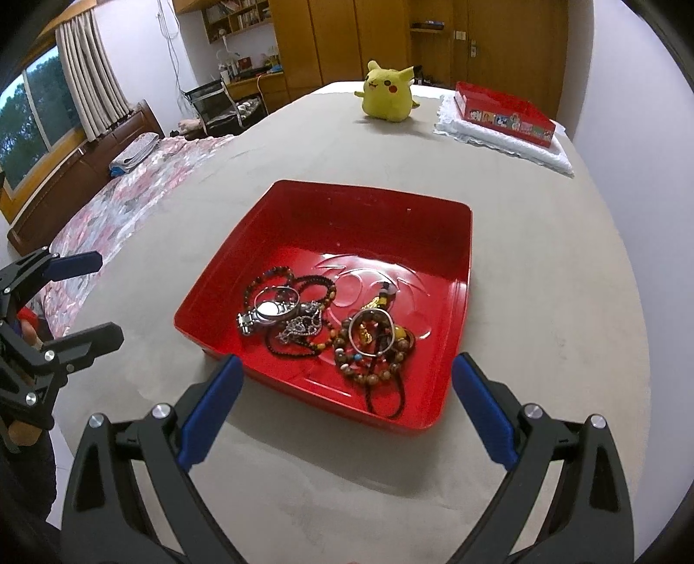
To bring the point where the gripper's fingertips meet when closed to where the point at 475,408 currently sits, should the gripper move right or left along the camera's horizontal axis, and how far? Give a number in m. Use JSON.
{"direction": "right", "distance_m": 0.047}

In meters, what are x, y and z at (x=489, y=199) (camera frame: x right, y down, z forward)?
(0.227, -0.136, 0.367)

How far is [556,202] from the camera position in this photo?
35.9cm

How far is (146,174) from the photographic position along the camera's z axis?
4.699 feet

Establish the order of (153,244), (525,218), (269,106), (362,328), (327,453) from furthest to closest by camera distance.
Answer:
(269,106)
(153,244)
(525,218)
(362,328)
(327,453)

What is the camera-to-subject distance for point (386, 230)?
12.84 inches

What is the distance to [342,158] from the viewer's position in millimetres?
470

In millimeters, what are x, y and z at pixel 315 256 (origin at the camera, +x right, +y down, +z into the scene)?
(-41, -35, 332)

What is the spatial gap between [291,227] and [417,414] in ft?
0.93

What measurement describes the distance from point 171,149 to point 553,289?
97.07 inches

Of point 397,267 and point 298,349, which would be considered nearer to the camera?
point 298,349

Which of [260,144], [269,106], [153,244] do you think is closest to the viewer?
[153,244]

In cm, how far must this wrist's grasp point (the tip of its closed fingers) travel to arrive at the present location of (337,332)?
13.9

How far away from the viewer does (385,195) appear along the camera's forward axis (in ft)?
0.96

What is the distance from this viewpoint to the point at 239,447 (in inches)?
8.04

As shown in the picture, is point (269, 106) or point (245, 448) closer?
point (245, 448)

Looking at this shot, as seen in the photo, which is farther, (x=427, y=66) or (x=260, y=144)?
(x=427, y=66)

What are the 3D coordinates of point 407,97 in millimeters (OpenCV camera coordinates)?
(143, -447, 509)

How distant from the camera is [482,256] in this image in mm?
304

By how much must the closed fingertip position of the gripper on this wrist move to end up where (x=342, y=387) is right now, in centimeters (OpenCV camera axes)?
(-0.6, 6.0, 10.6)

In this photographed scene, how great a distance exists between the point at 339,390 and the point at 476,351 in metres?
0.14

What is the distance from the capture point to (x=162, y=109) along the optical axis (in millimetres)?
1774

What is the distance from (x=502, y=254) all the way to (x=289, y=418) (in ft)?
1.03

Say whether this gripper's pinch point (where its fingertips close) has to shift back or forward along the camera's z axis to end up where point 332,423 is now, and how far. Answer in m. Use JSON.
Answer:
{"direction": "forward", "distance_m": 0.085}

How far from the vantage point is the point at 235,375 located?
0.10 metres

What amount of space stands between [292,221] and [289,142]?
0.32 meters

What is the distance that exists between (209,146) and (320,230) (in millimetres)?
1702
